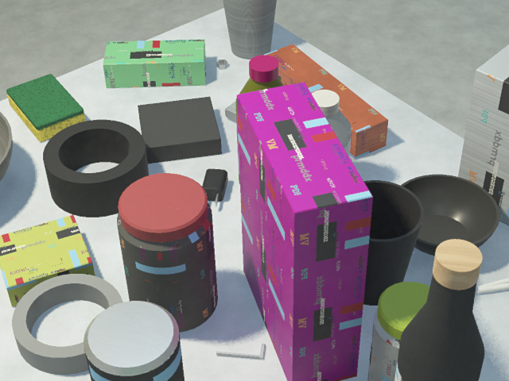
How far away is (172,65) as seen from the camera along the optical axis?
3.697 feet

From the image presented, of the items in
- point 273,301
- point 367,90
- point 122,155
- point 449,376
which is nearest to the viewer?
point 449,376

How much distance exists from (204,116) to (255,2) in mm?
170

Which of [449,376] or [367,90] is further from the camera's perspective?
[367,90]

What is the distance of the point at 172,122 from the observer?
1.052m

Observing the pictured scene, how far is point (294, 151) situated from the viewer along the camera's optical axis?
0.705 m

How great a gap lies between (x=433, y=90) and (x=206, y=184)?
1.487 meters

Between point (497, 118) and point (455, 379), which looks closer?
point (455, 379)

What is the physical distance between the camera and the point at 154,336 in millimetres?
703

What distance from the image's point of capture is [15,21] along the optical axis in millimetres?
2648

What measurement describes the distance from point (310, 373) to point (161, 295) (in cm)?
14.7

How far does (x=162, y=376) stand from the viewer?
0.698 metres

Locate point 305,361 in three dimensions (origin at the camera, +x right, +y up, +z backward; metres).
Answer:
(0.043, -0.144, -0.769)

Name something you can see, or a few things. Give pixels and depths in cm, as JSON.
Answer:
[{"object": "hex key", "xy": [244, 355], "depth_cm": 82.2}, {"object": "jar", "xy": [169, 247], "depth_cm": 76.9}]

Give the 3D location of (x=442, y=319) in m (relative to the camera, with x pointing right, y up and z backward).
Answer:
(0.126, -0.087, -0.615)

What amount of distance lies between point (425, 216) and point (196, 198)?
11.10 inches

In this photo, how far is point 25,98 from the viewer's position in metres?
1.093

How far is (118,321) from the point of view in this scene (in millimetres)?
716
